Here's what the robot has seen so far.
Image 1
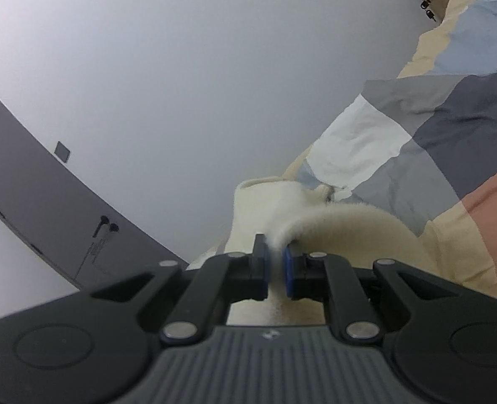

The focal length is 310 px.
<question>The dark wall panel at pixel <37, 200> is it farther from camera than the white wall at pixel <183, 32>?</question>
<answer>Yep</answer>
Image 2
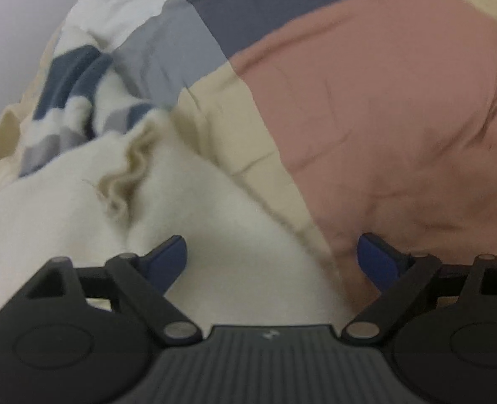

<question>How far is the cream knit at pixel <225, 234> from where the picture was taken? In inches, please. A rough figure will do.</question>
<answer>It's roughly 6 inches from the lens.</answer>
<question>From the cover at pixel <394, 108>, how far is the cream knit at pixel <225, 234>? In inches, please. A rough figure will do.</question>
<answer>Roughly 5 inches in a straight line.</answer>
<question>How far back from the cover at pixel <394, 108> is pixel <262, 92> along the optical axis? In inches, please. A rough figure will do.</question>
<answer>Pixel <262, 92> sits 2 inches further back.</answer>
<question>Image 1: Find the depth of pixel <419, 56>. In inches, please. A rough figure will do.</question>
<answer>It's 20 inches away.</answer>
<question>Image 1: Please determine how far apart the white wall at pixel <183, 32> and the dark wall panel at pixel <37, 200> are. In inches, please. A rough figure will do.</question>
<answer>Just about 52 inches.</answer>
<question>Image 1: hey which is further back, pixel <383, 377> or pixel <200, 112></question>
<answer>Pixel <200, 112> is the farther one.</answer>
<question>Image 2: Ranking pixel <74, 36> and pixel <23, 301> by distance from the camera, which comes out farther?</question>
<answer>Pixel <74, 36> is farther.</answer>
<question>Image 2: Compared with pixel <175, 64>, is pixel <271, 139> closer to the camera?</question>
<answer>Yep</answer>
